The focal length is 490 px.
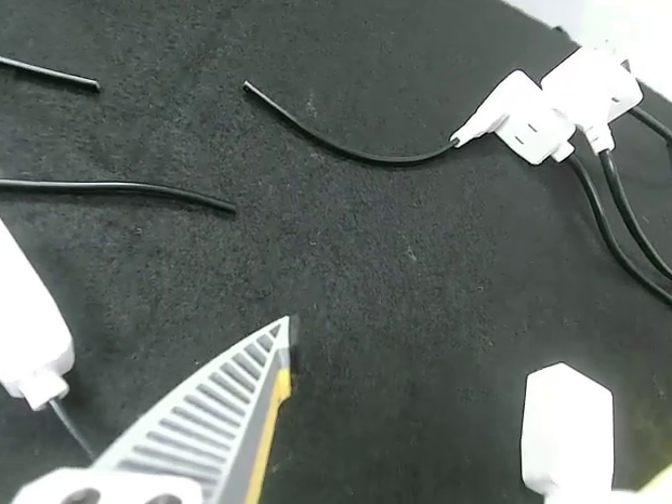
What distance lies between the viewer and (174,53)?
0.215m

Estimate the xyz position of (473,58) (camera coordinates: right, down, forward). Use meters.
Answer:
(0.084, -0.119, 0.304)

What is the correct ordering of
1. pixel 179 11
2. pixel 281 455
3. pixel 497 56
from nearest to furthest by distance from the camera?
1. pixel 281 455
2. pixel 179 11
3. pixel 497 56

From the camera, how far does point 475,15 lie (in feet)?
1.070

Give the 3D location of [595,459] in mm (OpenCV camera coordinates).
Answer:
(96, 77, 186)

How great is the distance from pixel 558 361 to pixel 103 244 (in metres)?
0.200

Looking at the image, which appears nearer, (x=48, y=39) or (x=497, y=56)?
(x=48, y=39)

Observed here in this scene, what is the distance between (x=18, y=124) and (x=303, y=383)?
138mm

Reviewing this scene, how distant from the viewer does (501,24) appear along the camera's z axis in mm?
334

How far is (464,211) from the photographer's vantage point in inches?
9.67

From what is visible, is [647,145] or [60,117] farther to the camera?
[647,145]

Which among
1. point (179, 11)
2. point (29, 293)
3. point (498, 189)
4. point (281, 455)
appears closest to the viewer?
point (29, 293)

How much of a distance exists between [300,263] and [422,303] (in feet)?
0.186

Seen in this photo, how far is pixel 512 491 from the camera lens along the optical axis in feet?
0.632

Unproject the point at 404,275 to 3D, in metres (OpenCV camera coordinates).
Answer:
(0.030, 0.010, 0.215)

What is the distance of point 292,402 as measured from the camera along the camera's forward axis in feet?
0.564

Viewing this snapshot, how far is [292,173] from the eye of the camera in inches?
8.38

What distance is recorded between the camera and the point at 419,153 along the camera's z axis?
0.250 meters

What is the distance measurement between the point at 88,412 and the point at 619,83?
0.956ft

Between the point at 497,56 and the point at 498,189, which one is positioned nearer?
the point at 498,189

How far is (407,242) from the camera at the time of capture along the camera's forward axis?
22.3cm

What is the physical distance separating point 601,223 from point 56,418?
0.276m

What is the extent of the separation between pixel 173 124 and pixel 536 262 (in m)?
0.185
